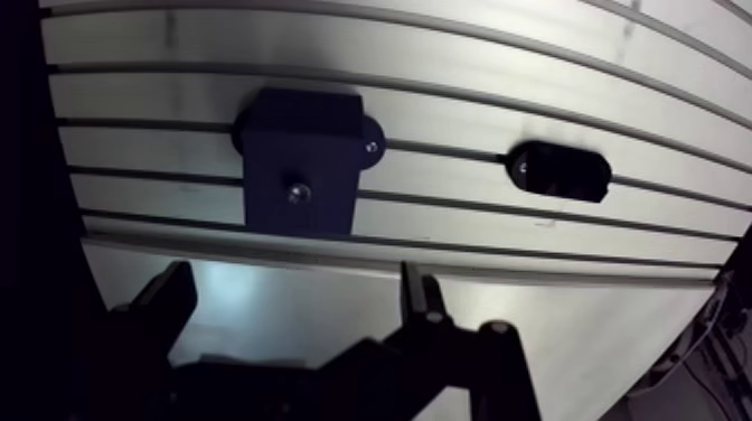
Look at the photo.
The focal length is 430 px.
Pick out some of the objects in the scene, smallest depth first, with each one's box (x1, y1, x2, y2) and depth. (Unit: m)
1. black plastic bracket: [232, 88, 386, 236], 0.258 m
2. black plastic bracket: [505, 140, 612, 203], 0.332 m

